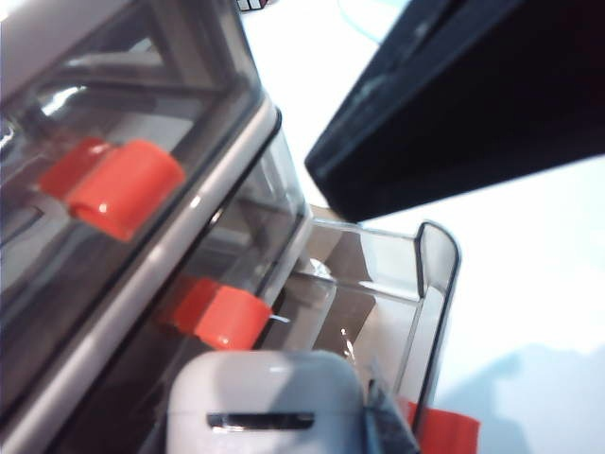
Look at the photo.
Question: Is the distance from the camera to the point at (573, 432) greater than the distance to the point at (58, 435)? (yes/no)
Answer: yes

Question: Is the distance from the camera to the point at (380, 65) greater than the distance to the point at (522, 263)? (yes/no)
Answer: no

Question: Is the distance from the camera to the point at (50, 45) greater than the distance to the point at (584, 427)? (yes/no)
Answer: no

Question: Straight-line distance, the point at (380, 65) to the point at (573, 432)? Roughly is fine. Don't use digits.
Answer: twenty-four centimetres

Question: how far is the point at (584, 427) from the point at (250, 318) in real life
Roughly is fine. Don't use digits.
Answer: twenty centimetres

